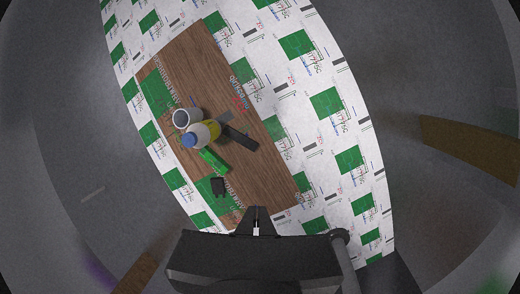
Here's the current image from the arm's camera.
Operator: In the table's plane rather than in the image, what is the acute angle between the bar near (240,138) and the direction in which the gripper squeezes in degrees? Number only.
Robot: 29
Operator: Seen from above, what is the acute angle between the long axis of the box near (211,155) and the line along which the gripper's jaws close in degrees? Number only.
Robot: 41
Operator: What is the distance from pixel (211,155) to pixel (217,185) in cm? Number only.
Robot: 8.8
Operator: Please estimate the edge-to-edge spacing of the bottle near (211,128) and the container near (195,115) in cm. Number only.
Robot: 0.6
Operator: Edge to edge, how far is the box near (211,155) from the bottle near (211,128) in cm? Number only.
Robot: 1.5
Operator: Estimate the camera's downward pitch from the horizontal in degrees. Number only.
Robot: 74
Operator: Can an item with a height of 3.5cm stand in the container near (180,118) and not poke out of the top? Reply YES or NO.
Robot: YES.
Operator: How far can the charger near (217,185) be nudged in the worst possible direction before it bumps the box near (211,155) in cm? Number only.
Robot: 1.4
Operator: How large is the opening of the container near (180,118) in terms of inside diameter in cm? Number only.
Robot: 4.0
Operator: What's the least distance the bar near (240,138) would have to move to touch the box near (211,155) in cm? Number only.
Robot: 5.4
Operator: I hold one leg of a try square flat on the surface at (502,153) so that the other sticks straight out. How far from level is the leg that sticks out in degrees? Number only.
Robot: 0
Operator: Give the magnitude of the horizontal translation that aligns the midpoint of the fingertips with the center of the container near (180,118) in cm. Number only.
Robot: 20.5
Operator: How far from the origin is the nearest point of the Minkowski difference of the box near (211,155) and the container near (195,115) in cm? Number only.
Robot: 5.9
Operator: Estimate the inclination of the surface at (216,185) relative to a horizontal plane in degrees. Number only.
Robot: 0
